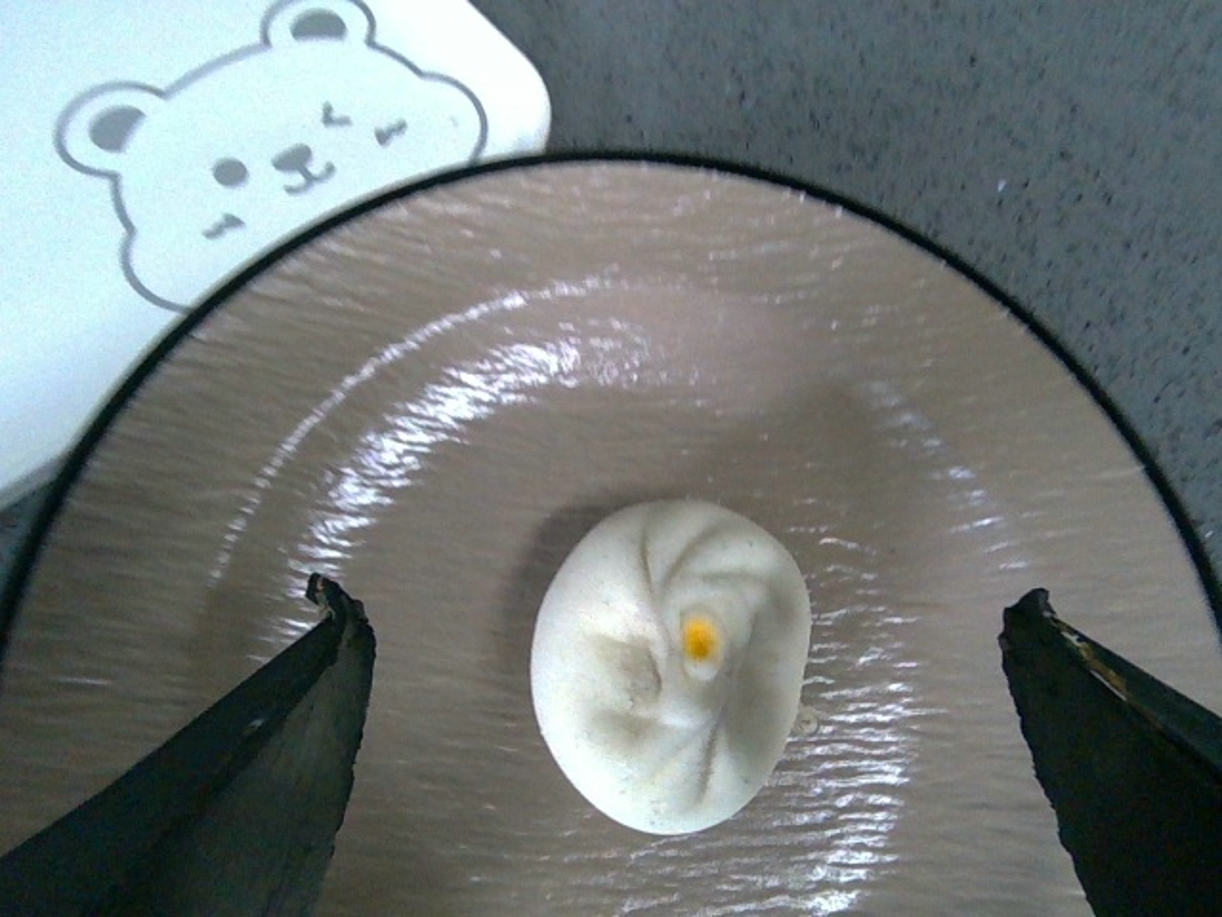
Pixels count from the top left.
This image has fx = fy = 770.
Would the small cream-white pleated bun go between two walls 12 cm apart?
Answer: Yes.
